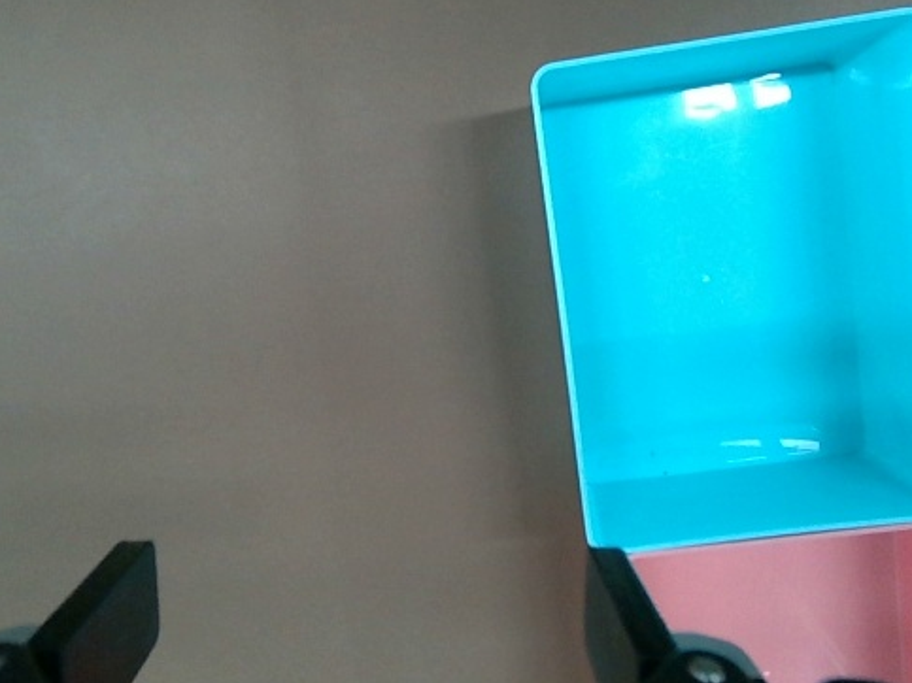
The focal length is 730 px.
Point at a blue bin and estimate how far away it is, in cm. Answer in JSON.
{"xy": [746, 185], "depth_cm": 54.6}
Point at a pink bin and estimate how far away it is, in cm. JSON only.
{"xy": [884, 604], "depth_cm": 57.2}
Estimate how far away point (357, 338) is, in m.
0.58
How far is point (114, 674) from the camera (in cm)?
12.9
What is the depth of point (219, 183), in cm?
57.2
